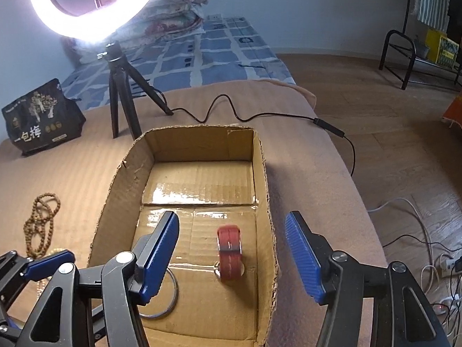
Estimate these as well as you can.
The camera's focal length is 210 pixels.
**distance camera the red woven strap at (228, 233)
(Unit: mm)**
185 millimetres.

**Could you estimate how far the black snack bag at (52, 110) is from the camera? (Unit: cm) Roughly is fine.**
Estimated at 35 centimetres.

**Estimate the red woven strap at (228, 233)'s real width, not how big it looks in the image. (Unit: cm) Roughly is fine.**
It's about 2 centimetres across.

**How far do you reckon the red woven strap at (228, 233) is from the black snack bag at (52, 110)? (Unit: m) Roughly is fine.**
They're about 0.48 metres apart.

